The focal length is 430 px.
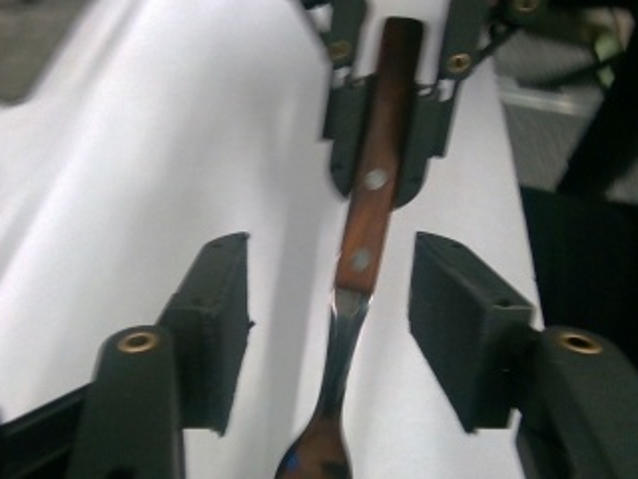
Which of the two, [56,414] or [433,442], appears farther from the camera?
[433,442]

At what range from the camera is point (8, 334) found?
0.160m

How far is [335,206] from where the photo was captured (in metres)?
0.212

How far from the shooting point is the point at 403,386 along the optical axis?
17.2cm

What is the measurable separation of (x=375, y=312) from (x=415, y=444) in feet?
0.171

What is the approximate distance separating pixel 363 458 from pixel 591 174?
42.2 cm

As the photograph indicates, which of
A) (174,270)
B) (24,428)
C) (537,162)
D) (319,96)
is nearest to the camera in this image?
(24,428)

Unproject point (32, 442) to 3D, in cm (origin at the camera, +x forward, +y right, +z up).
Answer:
(5.9, -4.1, -2.9)

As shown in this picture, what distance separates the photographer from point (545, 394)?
65mm

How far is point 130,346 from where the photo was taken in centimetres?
6.7

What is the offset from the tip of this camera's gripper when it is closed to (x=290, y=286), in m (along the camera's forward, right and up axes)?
(0.073, -0.015, -0.013)

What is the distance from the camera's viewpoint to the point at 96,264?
0.180m

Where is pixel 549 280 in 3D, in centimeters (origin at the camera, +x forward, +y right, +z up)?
(30.3, 15.6, -2.8)

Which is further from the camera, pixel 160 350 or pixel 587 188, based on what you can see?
pixel 587 188

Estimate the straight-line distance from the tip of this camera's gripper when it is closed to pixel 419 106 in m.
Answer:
0.063

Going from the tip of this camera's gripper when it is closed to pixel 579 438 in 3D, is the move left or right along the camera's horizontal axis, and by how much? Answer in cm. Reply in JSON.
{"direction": "right", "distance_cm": 3.0}

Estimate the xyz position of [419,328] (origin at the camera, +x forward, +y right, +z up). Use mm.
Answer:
(99, 22, -20)

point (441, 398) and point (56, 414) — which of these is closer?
point (56, 414)

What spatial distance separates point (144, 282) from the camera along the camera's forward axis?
17.9 centimetres

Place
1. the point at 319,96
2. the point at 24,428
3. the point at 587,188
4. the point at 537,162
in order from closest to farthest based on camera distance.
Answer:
the point at 24,428, the point at 319,96, the point at 587,188, the point at 537,162

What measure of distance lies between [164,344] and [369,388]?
0.388 feet

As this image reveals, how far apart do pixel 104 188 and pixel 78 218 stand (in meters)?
0.019

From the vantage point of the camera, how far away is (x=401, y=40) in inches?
5.53

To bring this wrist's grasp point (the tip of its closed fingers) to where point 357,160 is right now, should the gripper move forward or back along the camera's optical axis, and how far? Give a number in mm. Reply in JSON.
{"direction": "forward", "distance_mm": 34}

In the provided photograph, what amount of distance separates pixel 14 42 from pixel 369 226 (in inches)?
9.83

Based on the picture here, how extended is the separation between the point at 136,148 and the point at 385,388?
16.4cm

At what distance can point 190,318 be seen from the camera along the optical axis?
0.072 m
